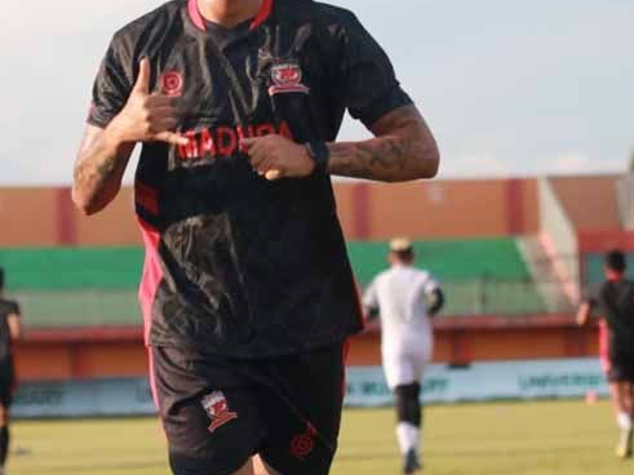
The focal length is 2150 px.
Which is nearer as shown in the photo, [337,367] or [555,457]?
[337,367]

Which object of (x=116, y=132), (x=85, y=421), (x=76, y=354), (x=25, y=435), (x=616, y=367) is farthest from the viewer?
(x=76, y=354)

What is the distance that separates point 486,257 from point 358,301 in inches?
2380

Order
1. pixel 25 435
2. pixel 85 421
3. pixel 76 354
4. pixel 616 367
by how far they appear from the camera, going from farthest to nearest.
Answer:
pixel 76 354, pixel 85 421, pixel 25 435, pixel 616 367

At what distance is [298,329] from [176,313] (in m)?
0.36

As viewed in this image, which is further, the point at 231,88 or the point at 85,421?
the point at 85,421

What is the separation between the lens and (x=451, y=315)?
183 feet

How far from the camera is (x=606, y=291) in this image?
70.7ft

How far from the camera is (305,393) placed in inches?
247

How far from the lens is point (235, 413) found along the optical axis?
6.16m

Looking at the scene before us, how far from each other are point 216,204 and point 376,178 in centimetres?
46

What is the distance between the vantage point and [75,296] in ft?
175

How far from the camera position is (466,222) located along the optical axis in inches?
2740

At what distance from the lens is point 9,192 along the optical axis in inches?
2647

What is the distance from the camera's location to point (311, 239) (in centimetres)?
619

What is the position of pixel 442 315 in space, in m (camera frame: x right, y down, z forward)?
(3.23, 2.01, 55.87)

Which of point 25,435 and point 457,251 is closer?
point 25,435

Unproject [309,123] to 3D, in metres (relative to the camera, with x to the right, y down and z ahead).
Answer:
(-0.02, -0.33, 6.17)

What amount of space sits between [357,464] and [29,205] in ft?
150

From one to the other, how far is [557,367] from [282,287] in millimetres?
45188

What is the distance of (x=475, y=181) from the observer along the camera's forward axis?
6977 cm

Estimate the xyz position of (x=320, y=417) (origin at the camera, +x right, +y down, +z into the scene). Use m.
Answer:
(0.01, 0.53, 6.32)

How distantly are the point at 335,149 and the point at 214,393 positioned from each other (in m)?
0.79
